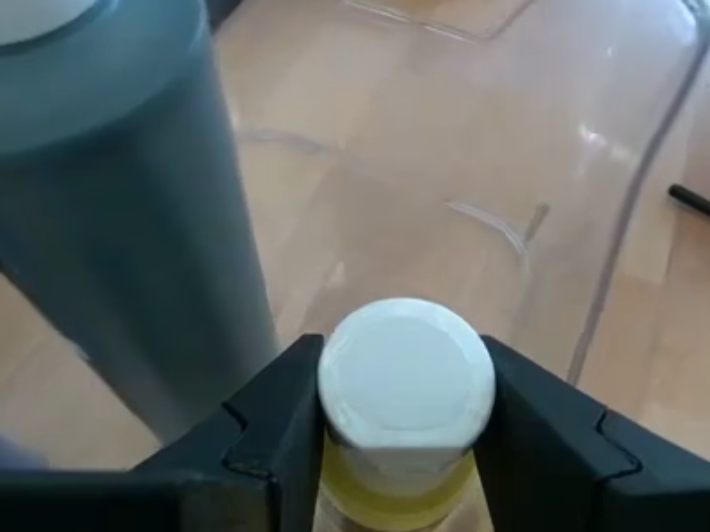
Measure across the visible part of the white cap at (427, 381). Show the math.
Actual span ≈ 2.6 cm
Opposite edges: (333, 429), (487, 352)
Span in the image = √((487 − 333)² + (429 − 352)²) = 172 px
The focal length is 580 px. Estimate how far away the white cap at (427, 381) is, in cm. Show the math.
Depth = focal length × actual span / span in the image = 580 × 2.6 / 172 = 8.8 cm
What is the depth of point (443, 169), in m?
0.250
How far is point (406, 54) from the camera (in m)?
0.291
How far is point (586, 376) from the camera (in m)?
0.199
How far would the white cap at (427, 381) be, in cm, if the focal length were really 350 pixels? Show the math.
Depth = focal length × actual span / span in the image = 350 × 2.6 / 172 = 5.3 cm
